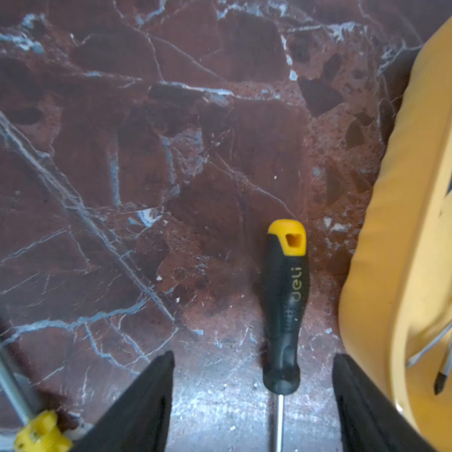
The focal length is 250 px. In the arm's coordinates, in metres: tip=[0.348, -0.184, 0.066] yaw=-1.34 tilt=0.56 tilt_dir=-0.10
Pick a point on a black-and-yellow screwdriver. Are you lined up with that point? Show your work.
Black-and-yellow screwdriver: pixel (284, 301)
Going straight down, the gripper lands at: (233, 322)
Offset right in the image ≈ 0.023 m
Offset up in the image ≈ 0.015 m
Image right, in the arm's axes = (cos(yaw), sin(yaw)) = (cos(-1.34), sin(-1.34)) = (0.229, -0.973)
Image up, in the arm's axes = (-sin(yaw), cos(yaw)) = (0.973, 0.229)
Move = offset right · image right + offset up · image up = 0.023 · (0.229, -0.973) + 0.015 · (0.973, 0.229) = (0.020, -0.019) m
New position = tip + move = (0.348, -0.184) + (0.020, -0.019) = (0.368, -0.203) m
Distance to move = √(0.020² + (-0.019)²) = 0.028 m
Lined up (within 0.02 m)? 0.028 ≥ 0.02, so no
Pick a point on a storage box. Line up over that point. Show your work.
Storage box: pixel (400, 235)
Going straight down, the gripper lands at: (233, 322)
Offset right in the image ≈ 0.067 m
Offset up in the image ≈ 0.046 m
Image right, in the arm's axes = (cos(yaw), sin(yaw)) = (cos(-1.34), sin(-1.34)) = (0.229, -0.973)
Image up, in the arm's axes = (-sin(yaw), cos(yaw)) = (0.973, 0.229)
Move = offset right · image right + offset up · image up = 0.067 · (0.229, -0.973) + 0.046 · (0.973, 0.229) = (0.060, -0.055) m
New position = tip + move = (0.348, -0.184) + (0.060, -0.055) = (0.408, -0.239) m
Distance to move = √(0.060² + (-0.055)²) = 0.081 m
Lined up before moving (within 0.02 m)? 0.081 ≥ 0.02, so no
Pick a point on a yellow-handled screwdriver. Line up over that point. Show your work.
Yellow-handled screwdriver: pixel (42, 432)
Going straight down, the gripper lands at: (233, 322)
Offset right in the image ≈ -0.093 m
Offset up in the image ≈ -0.040 m
Image right, in the arm's axes = (cos(yaw), sin(yaw)) = (cos(-1.34), sin(-1.34)) = (0.229, -0.973)
Image up, in the arm's axes = (-sin(yaw), cos(yaw)) = (0.973, 0.229)
Move = offset right · image right + offset up · image up = -0.093 · (0.229, -0.973) + (-0.040) · (0.973, 0.229) = (-0.060, 0.081) m
New position = tip + move = (0.348, -0.184) + (-0.060, 0.081) = (0.288, -0.103) m
Distance to move = √((-0.060)² + 0.081²) = 0.101 m
Lined up before moving (within 0.02 m)? 0.101 ≥ 0.02, so no
